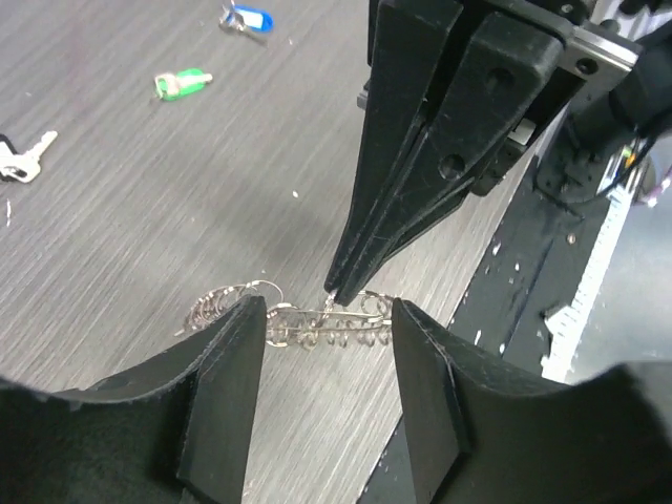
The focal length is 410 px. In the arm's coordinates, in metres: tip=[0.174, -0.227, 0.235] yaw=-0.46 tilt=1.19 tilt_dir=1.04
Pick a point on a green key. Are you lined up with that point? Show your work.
Green key: pixel (173, 86)
Spot straight below the gripper: (283, 350)
Offset right in the image: about -0.114 m
Offset up in the image: about 0.243 m
Image right, in the arm's axes = (cos(yaw), sin(yaw)) = (cos(-0.46), sin(-0.46)) = (0.896, -0.444)
Image up, in the arm's axes = (-sin(yaw), cos(yaw)) = (0.444, 0.896)
Move = offset right * image right + offset up * image up = -0.114 * (0.896, -0.444) + 0.243 * (0.444, 0.896) = (0.006, 0.268) m
Target = tip + move = (0.174, -0.227) + (0.006, 0.268) = (0.180, 0.041) m
Length of the move = sqrt(0.006^2 + 0.268^2) = 0.268 m
Lined up (within 0.02 m)? 0.268 >= 0.02, so no
